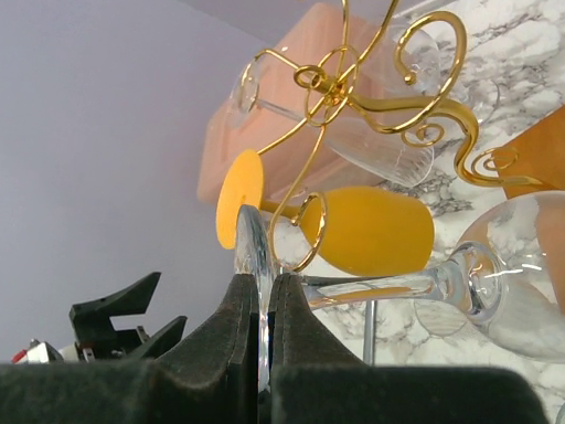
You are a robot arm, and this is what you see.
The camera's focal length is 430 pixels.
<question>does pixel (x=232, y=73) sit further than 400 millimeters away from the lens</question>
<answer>Yes.</answer>
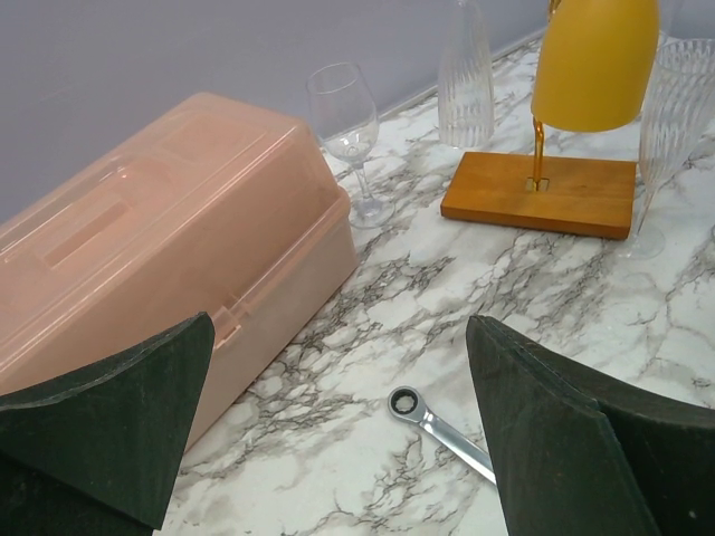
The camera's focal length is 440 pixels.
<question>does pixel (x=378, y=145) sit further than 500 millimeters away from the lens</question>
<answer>Yes.</answer>
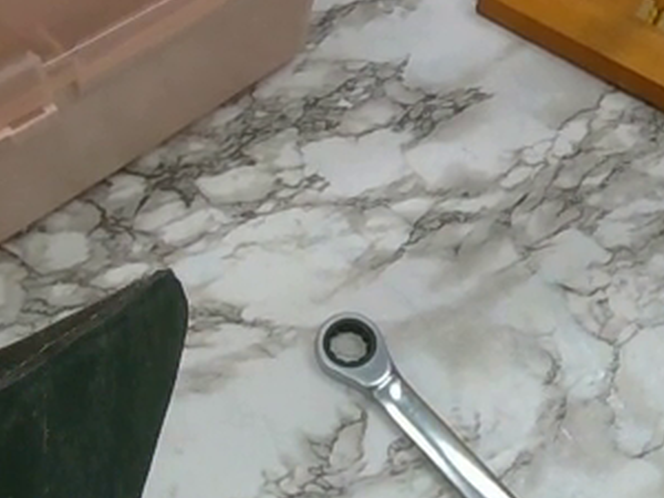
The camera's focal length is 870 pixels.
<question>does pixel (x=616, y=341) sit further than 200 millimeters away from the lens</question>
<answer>Yes.</answer>
